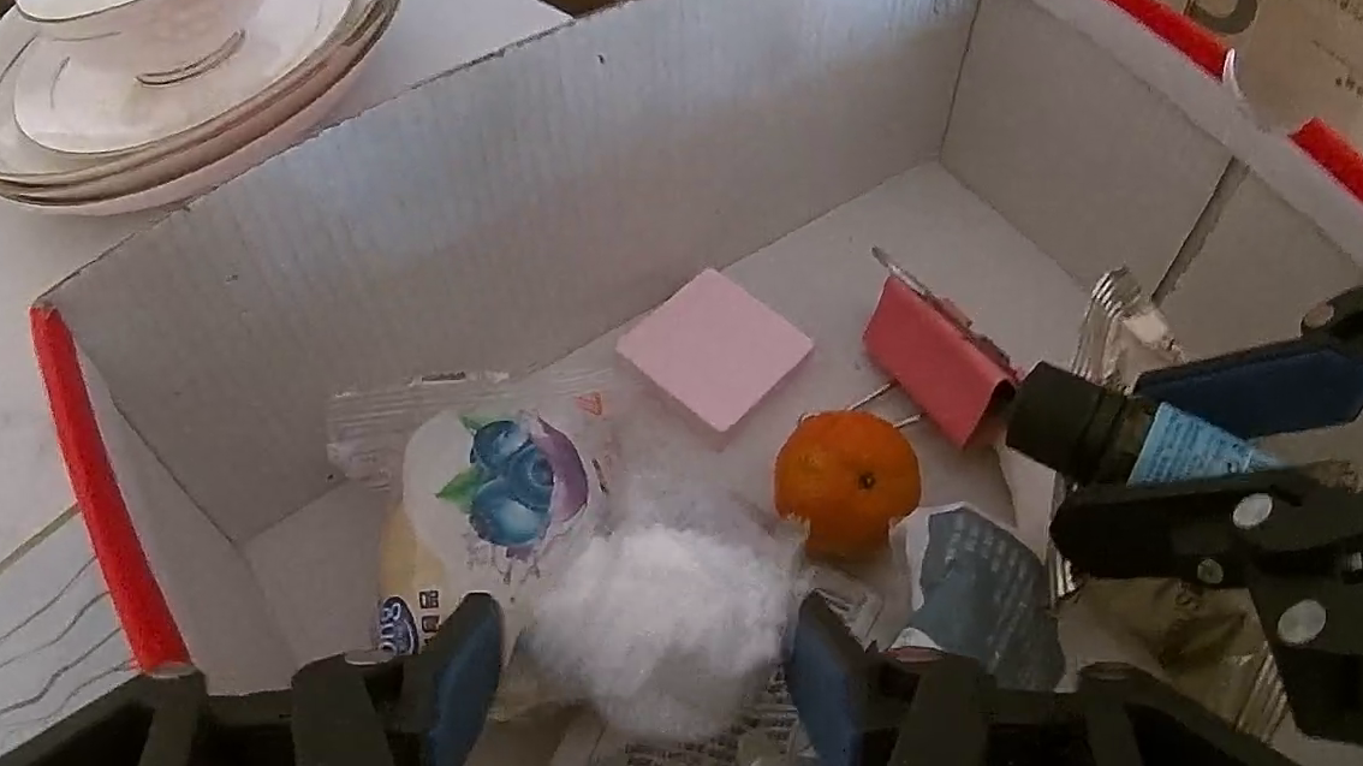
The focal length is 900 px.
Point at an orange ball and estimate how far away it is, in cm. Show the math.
Position in the image: (849, 468)
Edge pixels: (847, 411), (847, 558)
Span in pixels = 558 − 411 = 147 px
Physical span ≈ 3.6 cm
Depth = focal length × physical span / span in pixels = 900 × 3.6 / 147 = 22.0 cm
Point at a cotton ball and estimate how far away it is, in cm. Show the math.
Position in the image: (662, 625)
Edge pixels: (539, 598), (777, 663)
Span in pixels = √((777 − 539)² + (663 − 598)²) = 247 px
Physical span ≈ 3.9 cm
Depth = focal length × physical span / span in pixels = 900 × 3.9 / 247 = 14.2 cm
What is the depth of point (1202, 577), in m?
0.122
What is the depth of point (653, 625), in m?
0.131
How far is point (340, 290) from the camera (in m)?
0.197
